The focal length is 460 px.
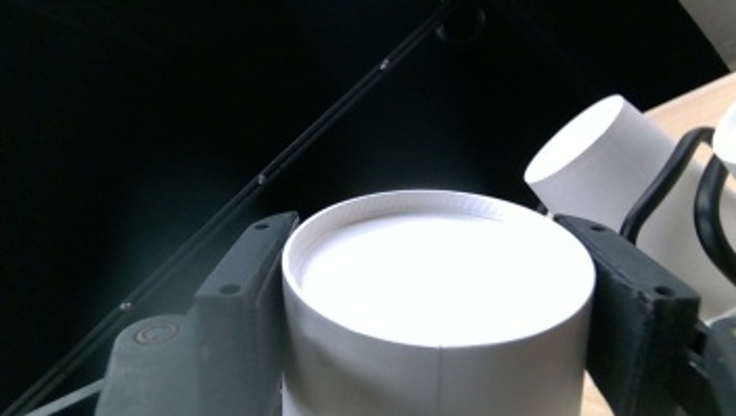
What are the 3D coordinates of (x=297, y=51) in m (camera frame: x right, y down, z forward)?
(-0.198, -0.446, 1.311)

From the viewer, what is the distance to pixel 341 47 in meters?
1.350

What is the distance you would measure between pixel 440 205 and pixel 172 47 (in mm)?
1293

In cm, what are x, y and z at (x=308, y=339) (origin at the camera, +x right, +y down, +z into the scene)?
(-0.9, 2.1, 7.2)

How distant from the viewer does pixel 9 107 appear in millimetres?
1088

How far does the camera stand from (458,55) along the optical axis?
1443mm

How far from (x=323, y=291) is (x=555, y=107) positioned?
61.38 inches

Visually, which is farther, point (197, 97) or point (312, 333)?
point (197, 97)

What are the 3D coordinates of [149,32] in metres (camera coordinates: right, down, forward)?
(-0.564, -0.454, 1.201)

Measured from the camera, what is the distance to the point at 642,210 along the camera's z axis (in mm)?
157

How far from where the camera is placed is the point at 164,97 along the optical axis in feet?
3.917

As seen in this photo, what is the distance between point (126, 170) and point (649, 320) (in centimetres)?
125.9

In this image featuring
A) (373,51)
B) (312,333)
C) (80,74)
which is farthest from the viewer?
(373,51)

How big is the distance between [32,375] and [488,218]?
4.205ft

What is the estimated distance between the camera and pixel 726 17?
138.0 centimetres

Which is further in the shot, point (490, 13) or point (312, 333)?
point (490, 13)

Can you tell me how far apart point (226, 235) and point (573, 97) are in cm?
114.5

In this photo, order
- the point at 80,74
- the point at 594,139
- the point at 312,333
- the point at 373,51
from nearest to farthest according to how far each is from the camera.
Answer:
1. the point at 312,333
2. the point at 594,139
3. the point at 80,74
4. the point at 373,51

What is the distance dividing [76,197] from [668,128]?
1.203m

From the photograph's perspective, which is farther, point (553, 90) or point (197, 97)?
point (553, 90)

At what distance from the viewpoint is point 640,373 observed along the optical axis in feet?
0.226

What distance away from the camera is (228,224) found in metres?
1.194

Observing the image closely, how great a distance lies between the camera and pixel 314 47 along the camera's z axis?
52.27 inches
